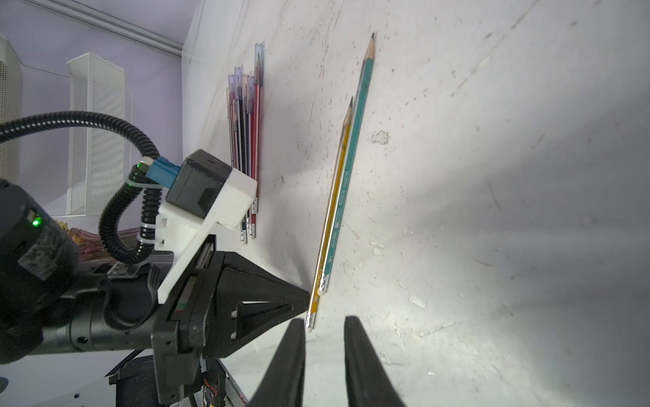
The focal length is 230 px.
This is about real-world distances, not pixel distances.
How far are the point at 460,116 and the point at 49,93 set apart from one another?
0.85m

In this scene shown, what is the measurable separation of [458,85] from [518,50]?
0.082ft

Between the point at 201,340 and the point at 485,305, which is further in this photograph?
the point at 201,340

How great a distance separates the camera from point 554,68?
3.71 inches

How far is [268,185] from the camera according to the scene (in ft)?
0.90

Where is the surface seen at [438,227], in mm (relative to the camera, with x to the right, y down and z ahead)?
(63, 12, 129)

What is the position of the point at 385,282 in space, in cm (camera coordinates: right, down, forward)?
(4.0, 4.9, 15.5)

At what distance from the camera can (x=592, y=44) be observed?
0.09m

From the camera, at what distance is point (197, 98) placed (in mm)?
533

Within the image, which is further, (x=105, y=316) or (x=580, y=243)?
(x=105, y=316)

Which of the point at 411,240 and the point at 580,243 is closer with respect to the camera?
the point at 580,243

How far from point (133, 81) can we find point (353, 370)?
0.87 m

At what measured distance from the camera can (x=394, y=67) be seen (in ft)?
0.48

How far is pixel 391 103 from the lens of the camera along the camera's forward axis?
0.492 feet

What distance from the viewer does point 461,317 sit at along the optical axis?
0.12m

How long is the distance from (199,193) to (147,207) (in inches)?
1.71

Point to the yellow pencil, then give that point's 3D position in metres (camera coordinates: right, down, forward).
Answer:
(333, 197), at (0.006, -0.005, 0.188)

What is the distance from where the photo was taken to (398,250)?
0.15 m
